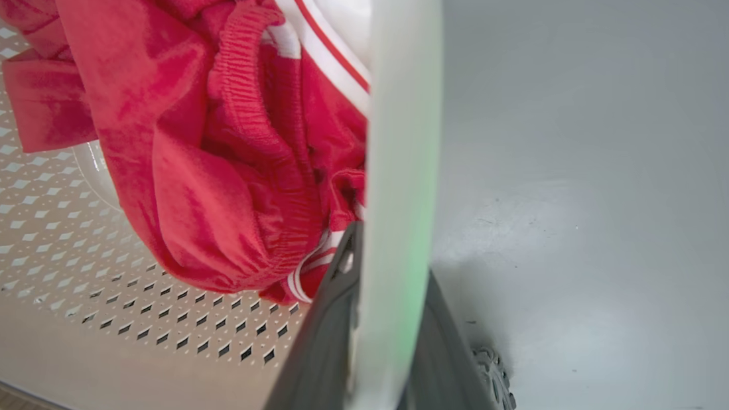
### Can you tell me which is farther away, pixel (607,321) or pixel (263,176)?
Pixel (607,321)

### Is pixel (643,318) less than 10 centimetres out from the lens?
No

### What's the depth to pixel (689,295) (cm)? Roughly is fine. Write numbers in words.
Twenty-one centimetres

### How far is pixel (605,3) from where the picture was taken (cm)? Roughly is fine. Write numbers in words.
Fifteen centimetres

### how far away is pixel (653,378) from the camera in this shot
(in cm) Roughly is fine. Write numbers in words.
Twenty-four centimetres

